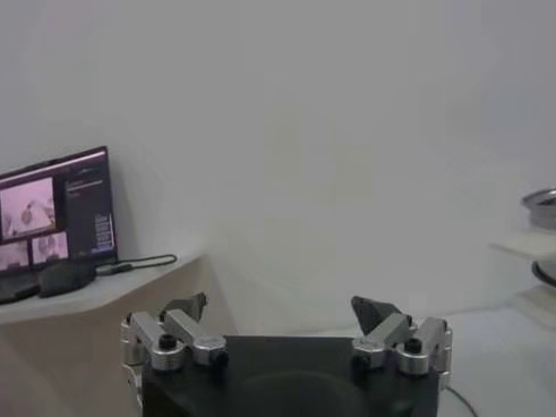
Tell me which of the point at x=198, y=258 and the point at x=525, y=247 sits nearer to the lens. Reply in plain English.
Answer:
Between the point at x=198, y=258 and the point at x=525, y=247, the one more in the foreground is the point at x=525, y=247.
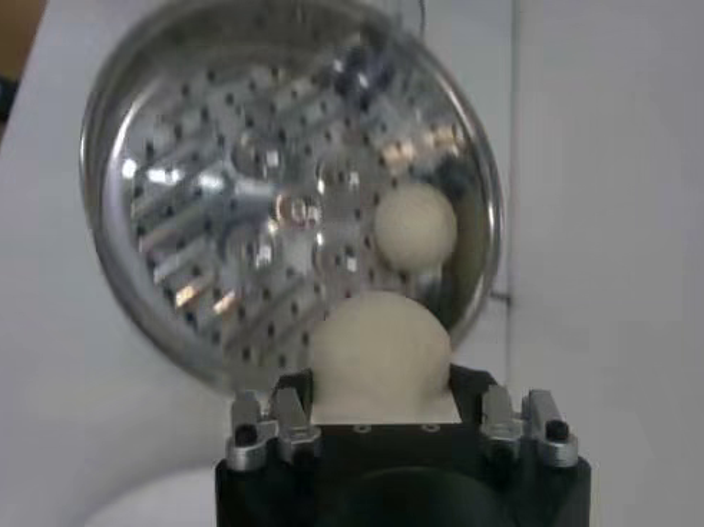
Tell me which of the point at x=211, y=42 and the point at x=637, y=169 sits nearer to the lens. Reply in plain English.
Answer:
Between the point at x=211, y=42 and the point at x=637, y=169, the one more in the foreground is the point at x=211, y=42.
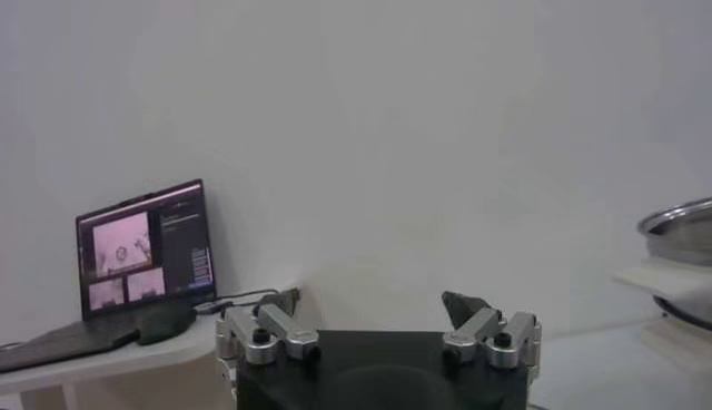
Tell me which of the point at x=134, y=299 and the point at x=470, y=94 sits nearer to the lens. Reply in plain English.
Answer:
Between the point at x=134, y=299 and the point at x=470, y=94, the one more in the foreground is the point at x=470, y=94.
